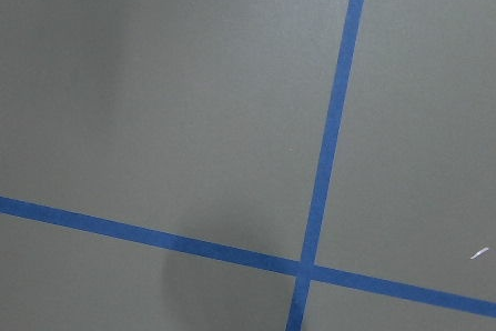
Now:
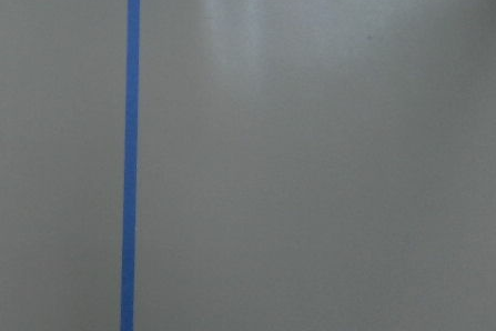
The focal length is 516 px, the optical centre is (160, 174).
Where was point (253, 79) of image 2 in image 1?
out of view
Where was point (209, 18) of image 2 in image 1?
out of view
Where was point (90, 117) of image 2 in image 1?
out of view
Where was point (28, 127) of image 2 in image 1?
out of view
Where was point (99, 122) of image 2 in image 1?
out of view
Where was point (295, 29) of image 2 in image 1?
out of view
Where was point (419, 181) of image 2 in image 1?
[100, 8]
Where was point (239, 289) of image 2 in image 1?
out of view
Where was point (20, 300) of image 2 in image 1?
out of view
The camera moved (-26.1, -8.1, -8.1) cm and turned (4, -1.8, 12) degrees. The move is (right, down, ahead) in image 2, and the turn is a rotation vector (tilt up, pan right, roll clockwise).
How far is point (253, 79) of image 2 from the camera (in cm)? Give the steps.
In image 1: out of view, so can't triangulate
Depth by eye ~ 42.6 cm
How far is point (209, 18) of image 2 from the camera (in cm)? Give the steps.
In image 1: out of view, so can't triangulate
Depth by eye ~ 42.9 cm
